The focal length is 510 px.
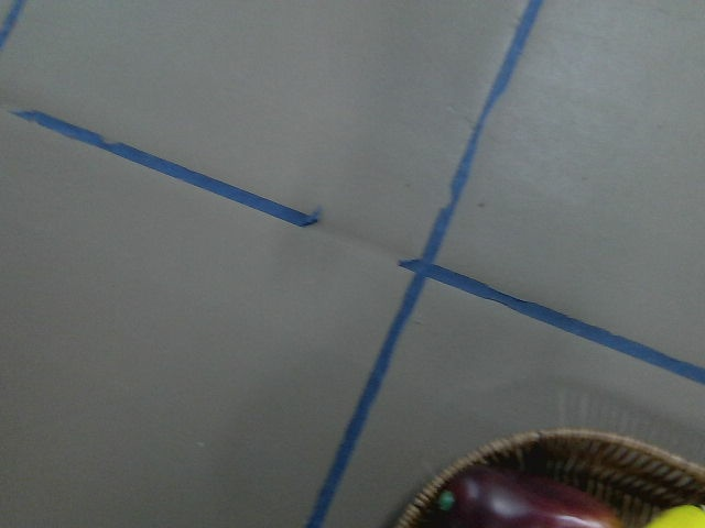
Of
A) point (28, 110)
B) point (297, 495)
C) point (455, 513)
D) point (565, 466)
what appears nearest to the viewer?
point (455, 513)

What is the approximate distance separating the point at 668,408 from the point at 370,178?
0.253 metres

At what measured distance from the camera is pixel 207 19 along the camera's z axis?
1.330ft

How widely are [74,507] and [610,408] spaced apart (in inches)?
14.75

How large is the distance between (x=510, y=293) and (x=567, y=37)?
19.5 centimetres

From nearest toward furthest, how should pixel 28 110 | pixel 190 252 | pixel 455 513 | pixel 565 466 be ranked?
pixel 455 513
pixel 565 466
pixel 190 252
pixel 28 110

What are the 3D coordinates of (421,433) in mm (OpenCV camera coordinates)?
(46, 116, 344)

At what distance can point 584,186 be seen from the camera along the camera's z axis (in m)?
0.358

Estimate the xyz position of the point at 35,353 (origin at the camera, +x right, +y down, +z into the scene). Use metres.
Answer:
(-0.235, 0.068, 0.376)

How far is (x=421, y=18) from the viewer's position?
38.9 cm

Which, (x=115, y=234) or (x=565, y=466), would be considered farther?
(x=115, y=234)

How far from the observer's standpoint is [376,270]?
0.363 meters

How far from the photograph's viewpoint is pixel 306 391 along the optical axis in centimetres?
35.5

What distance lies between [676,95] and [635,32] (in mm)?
56

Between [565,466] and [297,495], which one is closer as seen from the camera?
[565,466]

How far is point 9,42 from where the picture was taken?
1.374 ft

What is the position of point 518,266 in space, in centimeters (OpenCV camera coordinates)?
(11.4, 0.3, 35.4)

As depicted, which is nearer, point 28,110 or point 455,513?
point 455,513

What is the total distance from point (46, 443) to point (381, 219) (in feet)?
0.953

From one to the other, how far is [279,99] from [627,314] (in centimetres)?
29.3

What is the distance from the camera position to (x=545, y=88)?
1.219 ft

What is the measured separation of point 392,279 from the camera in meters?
0.361

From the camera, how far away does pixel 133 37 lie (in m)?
0.409
